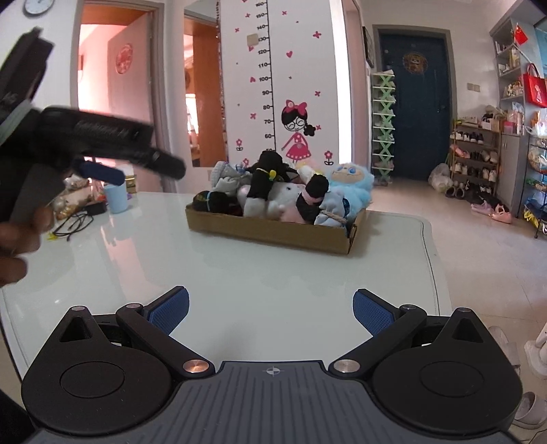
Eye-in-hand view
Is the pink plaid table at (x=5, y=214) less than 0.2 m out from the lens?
I can't find the pink plaid table in this picture.
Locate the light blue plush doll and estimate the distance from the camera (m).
(x=350, y=183), 0.432 m
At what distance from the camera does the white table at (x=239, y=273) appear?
Along the camera's viewing axis, the white table at (x=239, y=273) is 0.345 m out.
